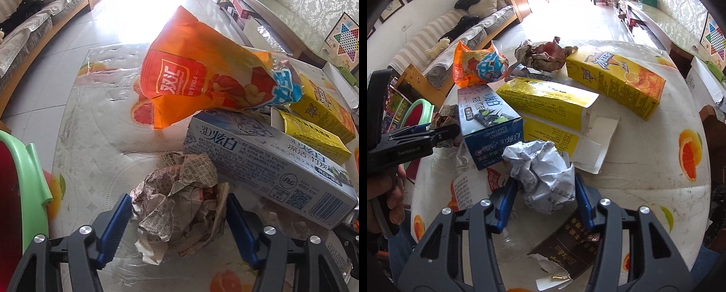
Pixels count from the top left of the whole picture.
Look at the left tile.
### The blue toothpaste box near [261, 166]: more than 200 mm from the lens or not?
No.

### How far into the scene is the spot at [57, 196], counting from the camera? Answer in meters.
0.130

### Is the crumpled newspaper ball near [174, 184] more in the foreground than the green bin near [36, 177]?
Yes.

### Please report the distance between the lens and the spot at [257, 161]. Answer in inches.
4.0

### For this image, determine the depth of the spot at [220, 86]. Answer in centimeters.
11.5

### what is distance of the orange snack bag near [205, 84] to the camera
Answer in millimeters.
117

